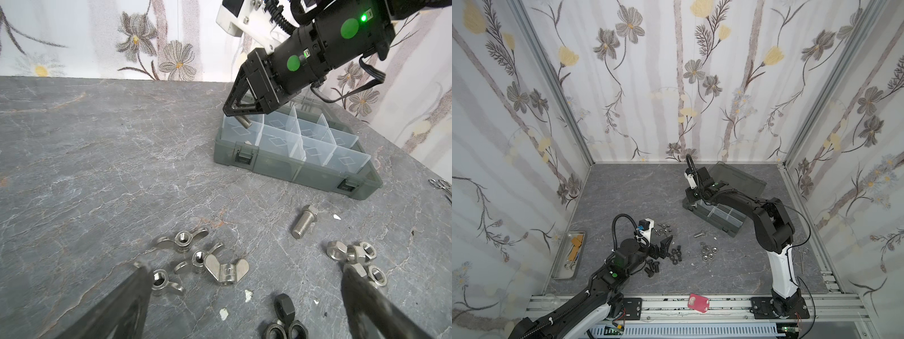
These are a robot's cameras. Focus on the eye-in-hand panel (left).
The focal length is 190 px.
Input: I'd like the distance from the camera to point (137, 29).
[A] 31.4 inches
[B] 10.0 inches
[C] 5.6 inches
[D] 17.7 inches
Output: D
Input: how far away is point (137, 29) from point (109, 170)
[A] 8.5 inches
[B] 35.3 inches
[C] 13.6 inches
[D] 21.9 inches
Output: C
Input: Work out how far point (447, 90) is from the camera's viewpoint.
[A] 58.6 inches
[B] 18.3 inches
[C] 32.8 inches
Output: B
Input: At what distance from the camera does point (142, 142) appear?
[A] 24.1 inches
[B] 12.8 inches
Output: B
Input: Does the camera see point (169, 301) at a greater distance than point (320, 254)?
[A] No
[B] Yes
Output: A
Input: I'd like to know the distance between point (88, 101) and point (447, 90).
[A] 34.6 inches
[B] 19.8 inches
Output: A
